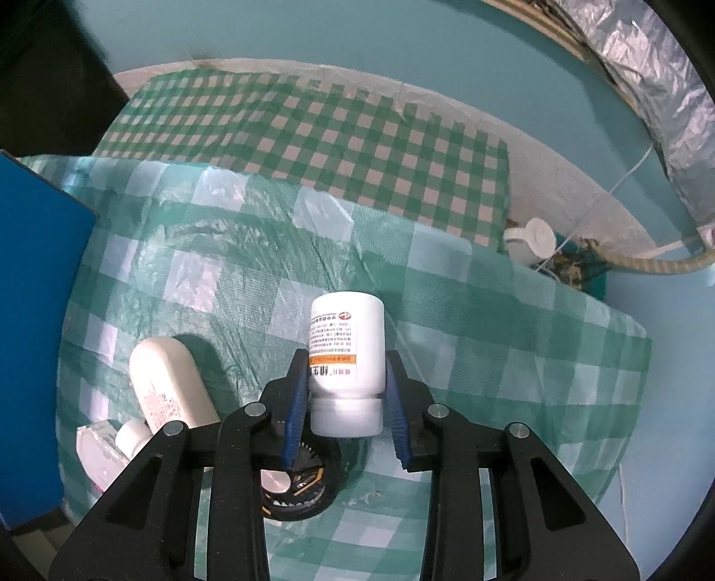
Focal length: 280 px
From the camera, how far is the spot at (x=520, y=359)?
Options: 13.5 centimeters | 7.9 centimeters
13.5 centimeters
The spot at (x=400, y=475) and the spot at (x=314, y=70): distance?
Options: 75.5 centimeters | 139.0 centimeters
75.5 centimeters
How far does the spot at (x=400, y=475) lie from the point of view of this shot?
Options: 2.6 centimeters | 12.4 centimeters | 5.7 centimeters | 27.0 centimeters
12.4 centimeters
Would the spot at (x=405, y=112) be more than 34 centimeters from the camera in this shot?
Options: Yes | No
Yes
